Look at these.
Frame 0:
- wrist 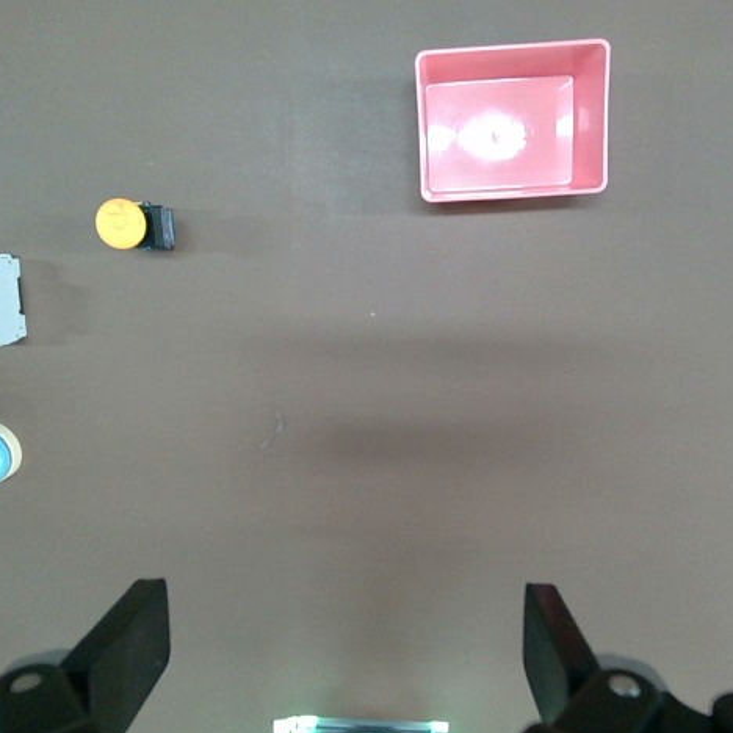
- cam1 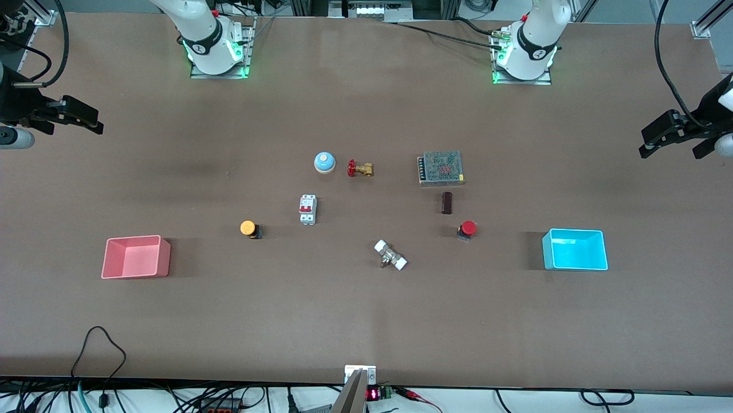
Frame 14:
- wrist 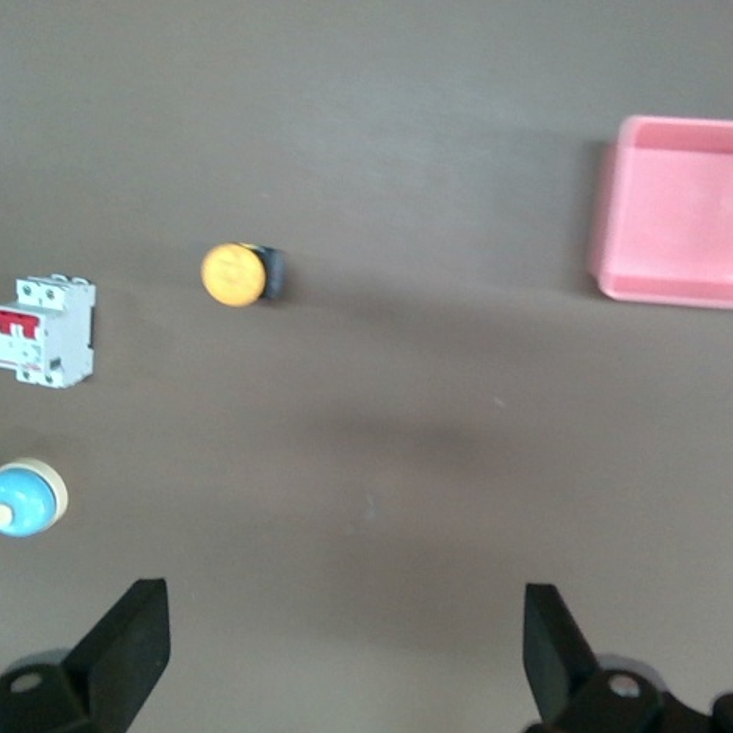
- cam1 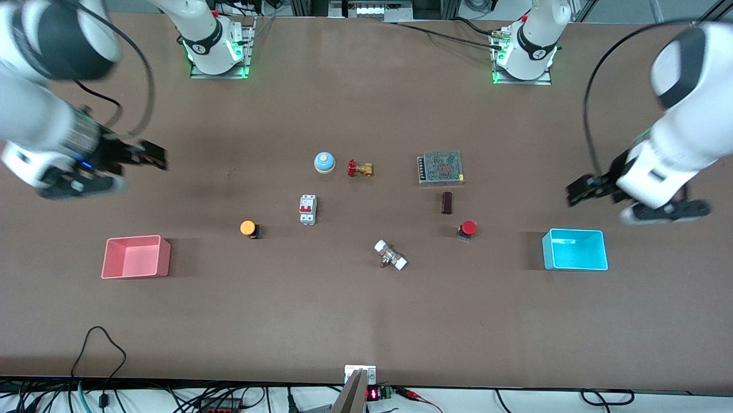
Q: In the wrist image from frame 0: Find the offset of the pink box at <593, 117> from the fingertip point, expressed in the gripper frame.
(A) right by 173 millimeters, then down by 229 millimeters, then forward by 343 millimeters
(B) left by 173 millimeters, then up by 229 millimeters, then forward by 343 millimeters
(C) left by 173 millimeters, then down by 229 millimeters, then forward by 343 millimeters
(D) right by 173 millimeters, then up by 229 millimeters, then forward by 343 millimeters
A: (D)
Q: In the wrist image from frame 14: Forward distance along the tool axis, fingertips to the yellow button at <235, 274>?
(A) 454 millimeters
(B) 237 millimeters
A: (B)
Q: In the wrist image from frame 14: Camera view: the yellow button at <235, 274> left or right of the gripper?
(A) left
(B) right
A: (A)
